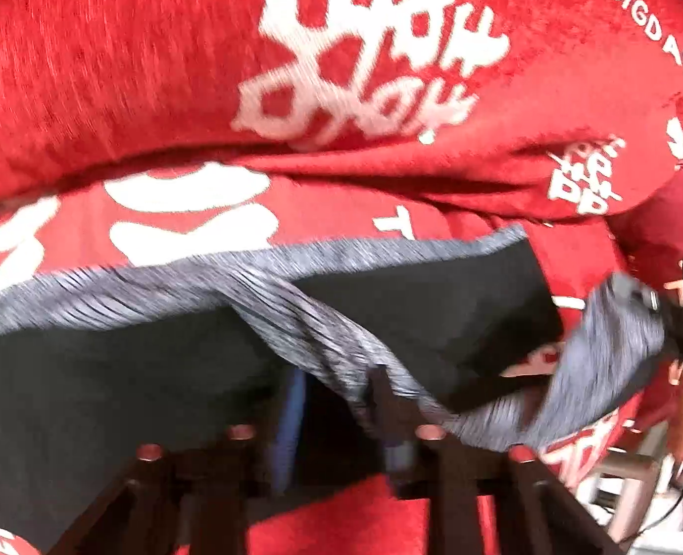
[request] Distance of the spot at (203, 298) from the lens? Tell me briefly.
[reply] I'd say 0.182 m.
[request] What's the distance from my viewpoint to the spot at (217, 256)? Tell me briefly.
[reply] 0.191 m from the camera.
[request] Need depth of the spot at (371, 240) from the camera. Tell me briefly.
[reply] 0.233 m or so.
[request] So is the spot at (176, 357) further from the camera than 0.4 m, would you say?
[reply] nope
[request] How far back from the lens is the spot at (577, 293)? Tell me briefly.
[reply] 0.324 m, roughly.
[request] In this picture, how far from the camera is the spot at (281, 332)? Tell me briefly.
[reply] Somewhere near 0.186 m.
